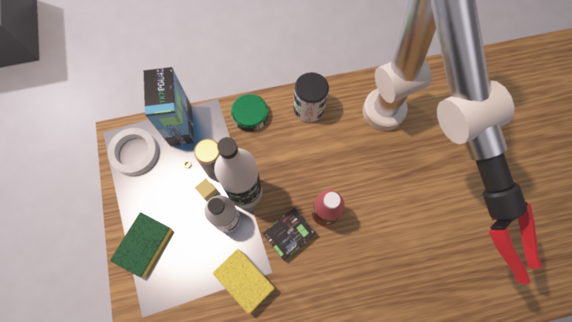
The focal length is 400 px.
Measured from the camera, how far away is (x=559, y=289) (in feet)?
2.737

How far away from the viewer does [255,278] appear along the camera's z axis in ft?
2.625

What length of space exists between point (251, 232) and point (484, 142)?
19.41 inches

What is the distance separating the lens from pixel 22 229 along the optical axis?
154.9 centimetres

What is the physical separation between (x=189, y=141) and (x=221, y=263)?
0.930ft

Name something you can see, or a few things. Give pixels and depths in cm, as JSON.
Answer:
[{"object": "box", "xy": [168, 106], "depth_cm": 76.2}, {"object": "bottle", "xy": [327, 207], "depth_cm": 75.5}, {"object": "sponge", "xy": [141, 245], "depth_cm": 82.8}]

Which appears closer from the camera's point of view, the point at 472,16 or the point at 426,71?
the point at 472,16

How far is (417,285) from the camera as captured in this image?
83.5 cm

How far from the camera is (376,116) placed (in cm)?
91.4

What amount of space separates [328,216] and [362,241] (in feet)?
0.449

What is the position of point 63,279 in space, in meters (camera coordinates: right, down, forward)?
(-0.833, 0.443, 1.493)

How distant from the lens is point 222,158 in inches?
24.79

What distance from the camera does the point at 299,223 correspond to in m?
0.846

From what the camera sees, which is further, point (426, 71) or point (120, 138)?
point (120, 138)

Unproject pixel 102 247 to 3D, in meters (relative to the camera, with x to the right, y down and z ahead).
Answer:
(-0.704, 0.332, 1.530)

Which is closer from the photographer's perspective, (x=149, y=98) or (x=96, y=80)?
(x=149, y=98)

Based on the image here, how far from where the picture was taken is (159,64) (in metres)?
1.774

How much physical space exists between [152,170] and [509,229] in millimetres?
805
